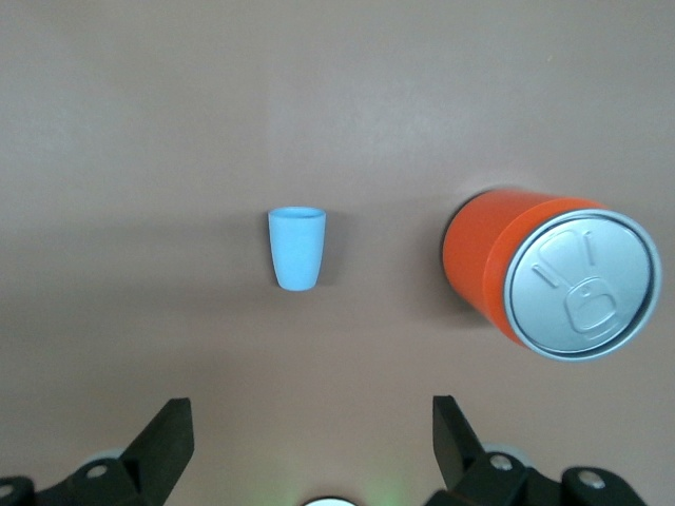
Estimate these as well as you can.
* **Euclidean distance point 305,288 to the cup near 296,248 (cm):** 6.4
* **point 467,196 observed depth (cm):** 59.7
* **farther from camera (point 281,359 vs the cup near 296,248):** point 281,359
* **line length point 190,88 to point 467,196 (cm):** 41.9
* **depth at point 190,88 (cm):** 55.5
